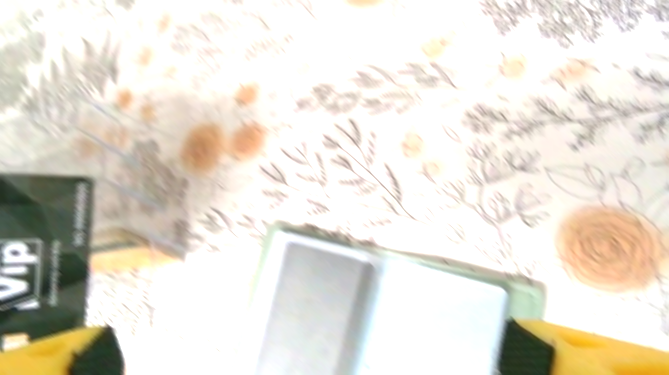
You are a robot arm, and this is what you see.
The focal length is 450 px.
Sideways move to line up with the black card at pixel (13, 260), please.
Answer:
11.8cm to the left
